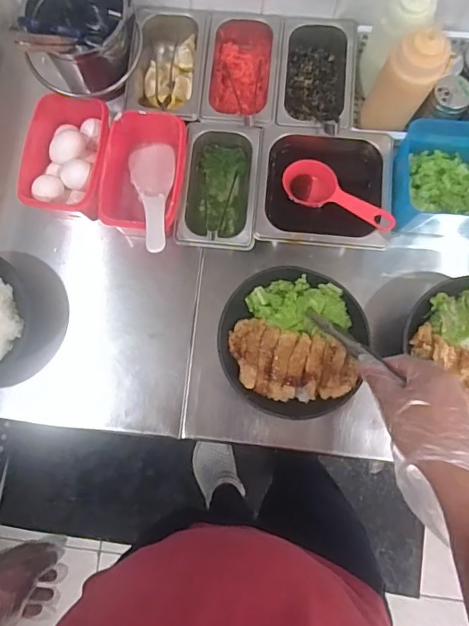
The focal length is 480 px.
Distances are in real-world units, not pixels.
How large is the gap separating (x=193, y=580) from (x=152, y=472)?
1062 mm

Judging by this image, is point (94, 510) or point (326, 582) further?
point (94, 510)

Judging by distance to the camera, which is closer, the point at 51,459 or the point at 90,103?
the point at 90,103

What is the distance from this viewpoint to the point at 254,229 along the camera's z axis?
62.9cm

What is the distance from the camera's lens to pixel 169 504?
1336mm

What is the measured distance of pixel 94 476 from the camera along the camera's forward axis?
55.05 inches

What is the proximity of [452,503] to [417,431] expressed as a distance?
0.059 metres

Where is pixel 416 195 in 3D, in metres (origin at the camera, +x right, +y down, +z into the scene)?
(0.246, -0.160, 0.658)

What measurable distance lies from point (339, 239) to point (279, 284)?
0.320ft

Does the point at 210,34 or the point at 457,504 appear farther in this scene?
the point at 210,34

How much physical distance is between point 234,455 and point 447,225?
2.909 feet

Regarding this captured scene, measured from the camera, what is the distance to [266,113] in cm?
65.1

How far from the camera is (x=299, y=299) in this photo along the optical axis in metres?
0.596

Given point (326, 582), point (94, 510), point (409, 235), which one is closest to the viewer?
point (326, 582)

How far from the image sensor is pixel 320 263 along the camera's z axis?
716 millimetres

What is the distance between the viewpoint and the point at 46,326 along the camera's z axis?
65.7 centimetres

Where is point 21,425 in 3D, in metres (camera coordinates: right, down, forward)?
(-0.623, 0.327, 1.413)

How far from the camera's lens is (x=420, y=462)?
43.0 cm

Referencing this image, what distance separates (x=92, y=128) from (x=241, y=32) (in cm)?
26.6

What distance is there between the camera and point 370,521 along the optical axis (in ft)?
4.500

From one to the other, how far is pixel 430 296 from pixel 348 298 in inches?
4.11

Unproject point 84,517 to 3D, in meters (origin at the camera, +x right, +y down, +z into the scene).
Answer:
(-0.419, 0.567, 1.376)

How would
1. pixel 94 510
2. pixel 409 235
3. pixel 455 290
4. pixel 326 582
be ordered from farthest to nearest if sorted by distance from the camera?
pixel 94 510
pixel 409 235
pixel 455 290
pixel 326 582
